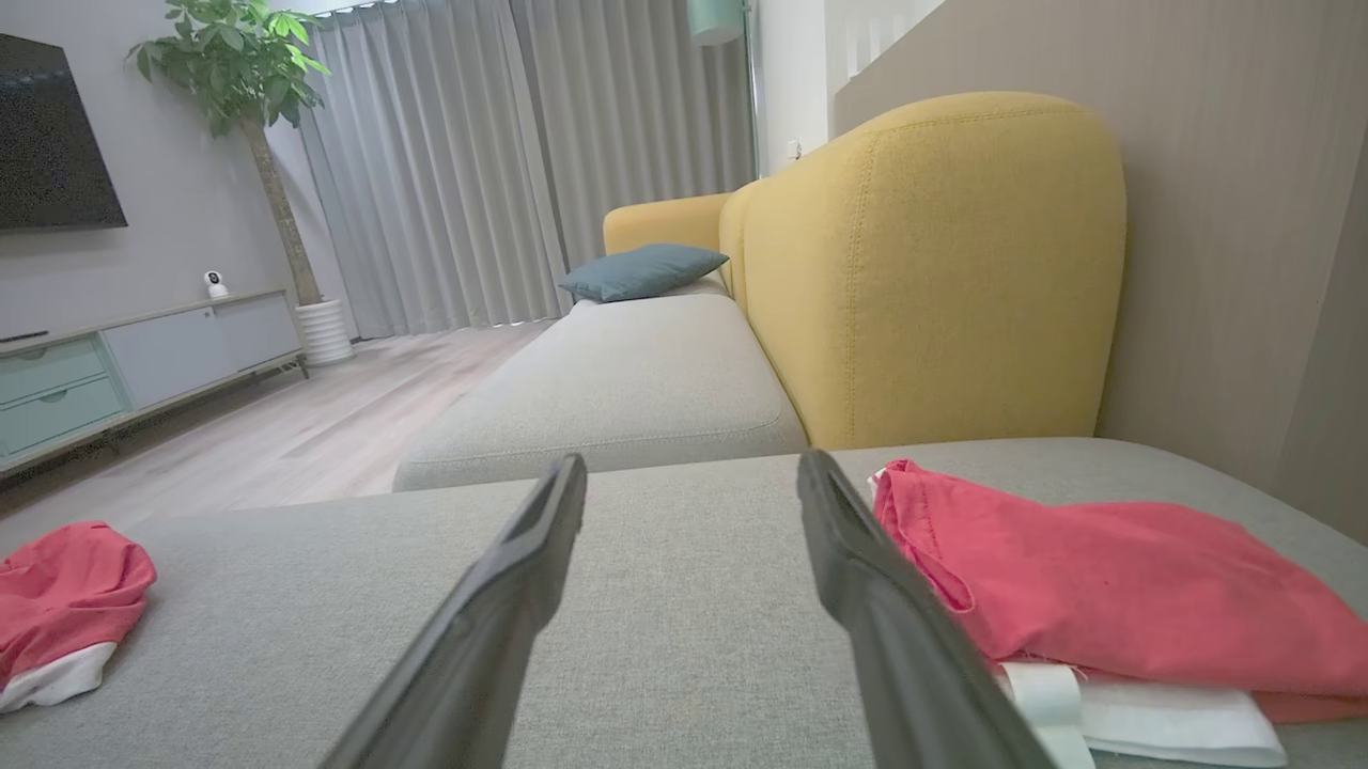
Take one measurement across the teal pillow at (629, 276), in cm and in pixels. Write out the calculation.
True size ~ 52.9 cm
Edges: (570, 292), (717, 253)
Size in the image = sqrt((717 - 570)**2 + (292 - 253)**2) = 152 px
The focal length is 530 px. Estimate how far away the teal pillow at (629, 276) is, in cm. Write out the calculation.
Distance from the camera = focal length * true size / size in the image = 530 * 52.9 / 152 = 184.5 cm
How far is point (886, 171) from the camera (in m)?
0.51
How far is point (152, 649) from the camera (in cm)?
31.2
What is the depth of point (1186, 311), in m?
0.48
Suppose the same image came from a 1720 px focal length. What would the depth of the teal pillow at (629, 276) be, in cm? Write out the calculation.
Distance from the camera = focal length * true size / size in the image = 1720 * 52.9 / 152 = 598.6 cm
